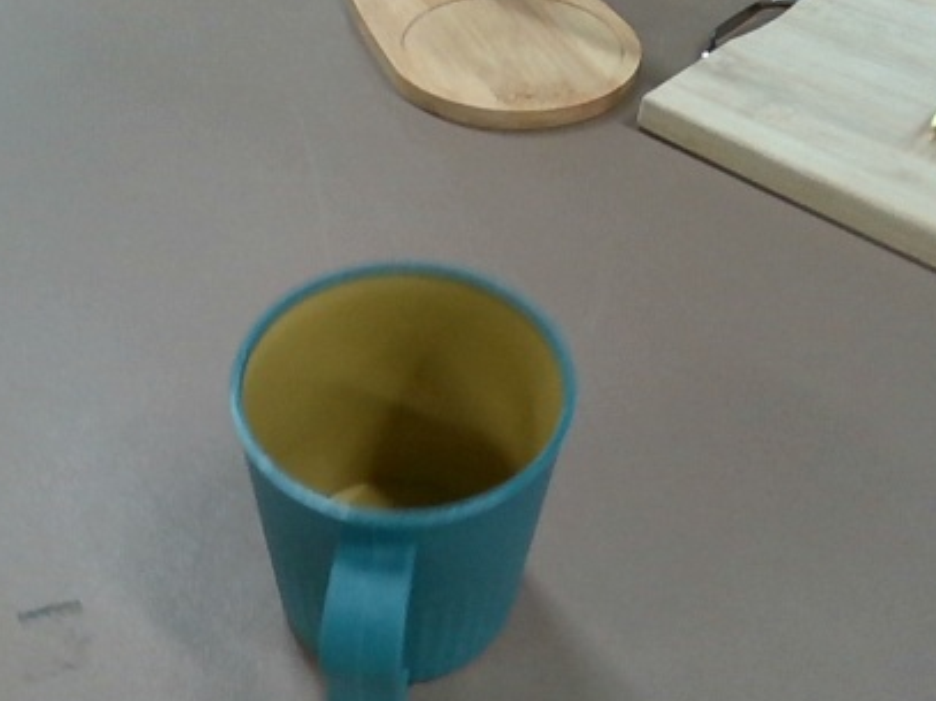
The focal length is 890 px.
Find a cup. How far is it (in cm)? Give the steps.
Location: (403, 389)
Edges: (369, 264), (472, 658)
Span in the image = sqrt((472 - 369)^2 + (658 - 264)^2) = 407 px
Actual span ≈ 11.7 cm
Depth = focal length * actual span / span in the image = 890 * 11.7 / 407 = 25.6 cm
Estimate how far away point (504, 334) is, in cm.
23.7
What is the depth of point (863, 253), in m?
0.38
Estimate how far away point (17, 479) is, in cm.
32.0
